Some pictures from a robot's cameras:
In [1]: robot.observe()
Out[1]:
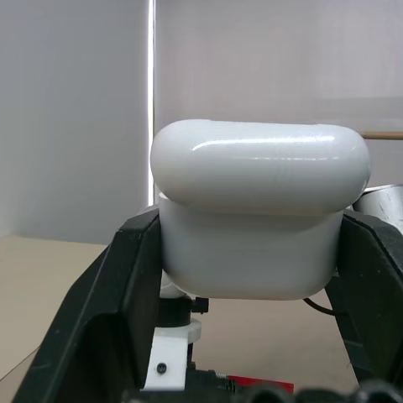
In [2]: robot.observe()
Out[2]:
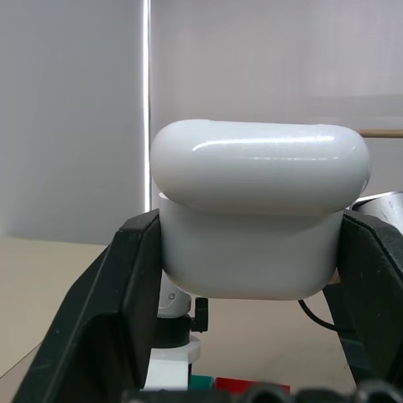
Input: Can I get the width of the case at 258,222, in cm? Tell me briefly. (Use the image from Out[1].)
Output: Around 4.8 cm across.
